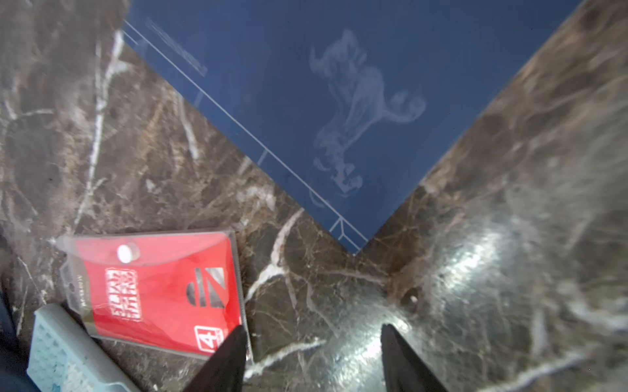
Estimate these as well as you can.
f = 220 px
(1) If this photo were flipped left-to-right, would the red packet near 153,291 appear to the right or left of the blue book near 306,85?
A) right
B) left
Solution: A
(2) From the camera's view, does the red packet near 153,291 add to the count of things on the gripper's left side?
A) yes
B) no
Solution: A
